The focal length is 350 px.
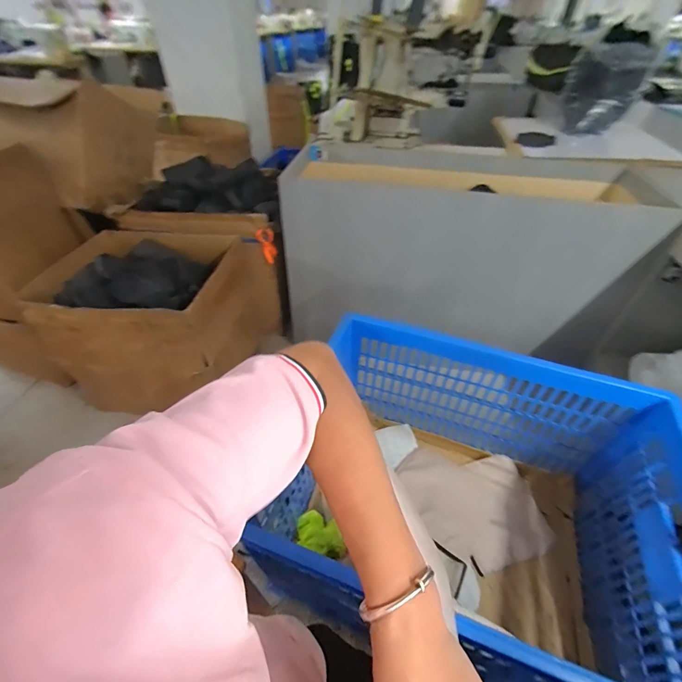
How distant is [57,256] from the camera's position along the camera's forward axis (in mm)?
1122

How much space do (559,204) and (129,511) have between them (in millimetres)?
1307

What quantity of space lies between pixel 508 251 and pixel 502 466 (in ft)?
2.351

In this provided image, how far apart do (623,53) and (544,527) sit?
1676 millimetres

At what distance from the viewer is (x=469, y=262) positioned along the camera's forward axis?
1264 mm

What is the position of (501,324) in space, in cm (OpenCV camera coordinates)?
(60.5, -6.2, 131.9)

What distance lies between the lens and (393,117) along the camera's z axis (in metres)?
1.452

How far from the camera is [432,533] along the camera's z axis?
0.991 m

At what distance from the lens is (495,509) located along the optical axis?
102.4 cm

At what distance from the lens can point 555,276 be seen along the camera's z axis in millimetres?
1175

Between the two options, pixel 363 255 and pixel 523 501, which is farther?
pixel 363 255

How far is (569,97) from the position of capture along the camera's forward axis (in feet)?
4.744

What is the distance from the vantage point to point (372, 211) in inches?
48.94

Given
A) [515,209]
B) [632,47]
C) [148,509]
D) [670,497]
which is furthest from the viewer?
[632,47]

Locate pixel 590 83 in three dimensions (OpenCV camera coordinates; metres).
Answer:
(0.985, -1.020, 1.380)

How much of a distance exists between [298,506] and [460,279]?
3.110 ft

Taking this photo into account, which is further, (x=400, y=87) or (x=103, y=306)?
(x=400, y=87)

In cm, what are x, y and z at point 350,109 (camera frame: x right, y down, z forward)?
(3.7, -93.7, 141.2)

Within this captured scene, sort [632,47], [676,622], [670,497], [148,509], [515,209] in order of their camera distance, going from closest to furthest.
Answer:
1. [148,509]
2. [676,622]
3. [670,497]
4. [515,209]
5. [632,47]

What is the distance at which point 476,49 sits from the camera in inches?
52.46

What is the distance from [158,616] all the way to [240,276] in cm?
120.4

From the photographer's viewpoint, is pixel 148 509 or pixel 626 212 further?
pixel 626 212

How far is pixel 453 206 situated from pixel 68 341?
1317mm
